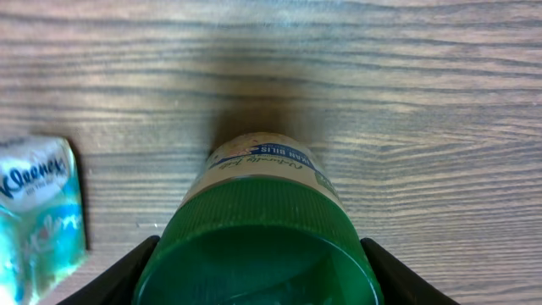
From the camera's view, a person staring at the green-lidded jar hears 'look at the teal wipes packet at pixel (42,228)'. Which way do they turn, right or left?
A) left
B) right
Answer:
A
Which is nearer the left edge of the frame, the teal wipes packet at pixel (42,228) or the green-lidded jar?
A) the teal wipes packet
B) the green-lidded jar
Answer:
A
